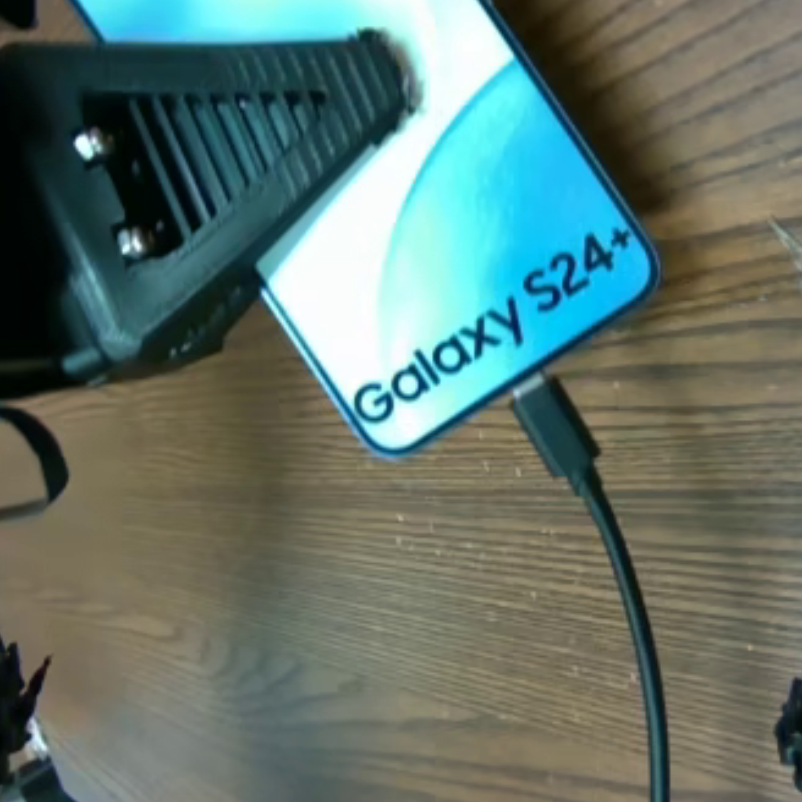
gap fingertips the phone at pixel <470, 257>: 3.7 inches.
